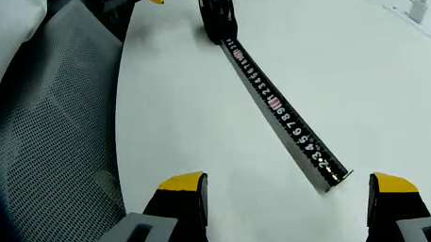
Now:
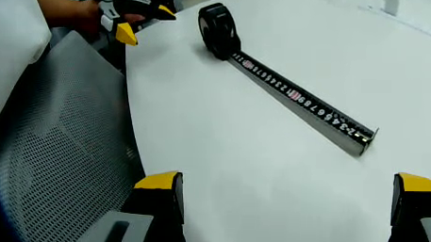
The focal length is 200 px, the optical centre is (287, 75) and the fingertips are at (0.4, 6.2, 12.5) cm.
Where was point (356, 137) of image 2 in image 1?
[326, 171]
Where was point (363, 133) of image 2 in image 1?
[336, 170]
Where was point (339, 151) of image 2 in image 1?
[306, 181]
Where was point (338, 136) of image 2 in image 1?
[307, 164]
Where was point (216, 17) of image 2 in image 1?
out of view
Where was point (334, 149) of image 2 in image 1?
[301, 177]
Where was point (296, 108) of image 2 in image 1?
[272, 120]
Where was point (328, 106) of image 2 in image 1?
[306, 127]
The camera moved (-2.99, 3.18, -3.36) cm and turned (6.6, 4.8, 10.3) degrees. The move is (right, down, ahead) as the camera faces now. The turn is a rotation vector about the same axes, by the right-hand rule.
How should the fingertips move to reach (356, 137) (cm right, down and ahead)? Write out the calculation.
In image 1: (326, 171)
Lens distortion: too large to triangulate
Depth by eye ~ 17.6 cm
Right of the camera ~ 6.5 cm
Down from the camera ~ 5.8 cm
From the fingertips = (right, down, depth) - fingertips = (6.5, 5.8, 17.6) - (0.4, 6.2, 12.5) = (6.1, -0.4, 5.1) cm
Between the fingers? no
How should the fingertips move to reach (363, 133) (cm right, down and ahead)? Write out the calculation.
In image 1: (336, 170)
Lens distortion: noticeable, but triangulation still works here
With the camera's turn undone = (336, 170) rotated by (-6.6, -4.8, -10.3) degrees = (340, 188)
Disparity in y = 188 - 133 = 55 px
Pixels from centre = 188 - 75 = 113 px
Depth = (focal length * move down - pixels from centre * move ahead) / disparity = (200 * 3.18 - 113 * (-3.36)) / 55 = (636 - (-379.68)) / 55 = 1015.68 / 55 = 18.5 cm
Right of the camera ~ 7.6 cm
Down from the camera ~ 5.9 cm
From the fingertips = (right, down, depth) - fingertips = (7.6, 5.9, 18.5) - (0.4, 6.2, 12.5) = (7.2, -0.3, 6.0) cm
Between the fingers? no
